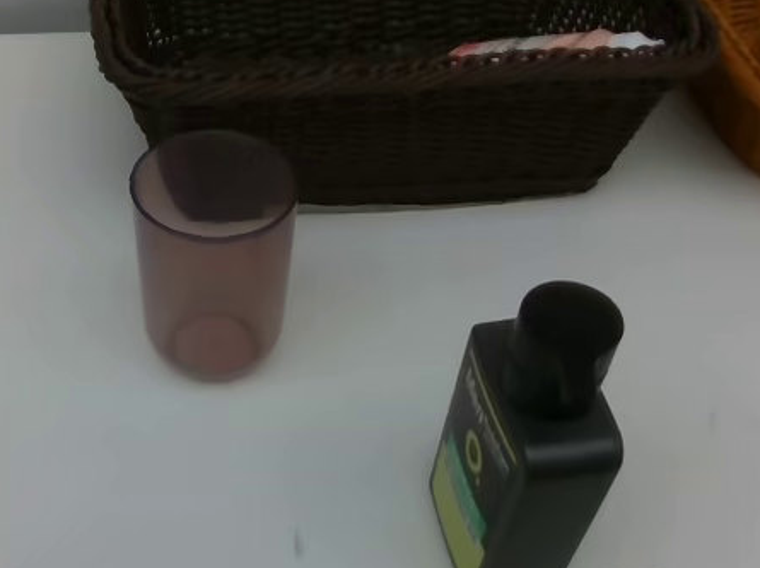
what is distance of the cup to the camera
Measure in metres.
0.403 metres
Does a 0.15 metres opening suffice to grasp the cup across its width?
yes
I'm curious how long the cup is. Measure in metres.
0.111 metres
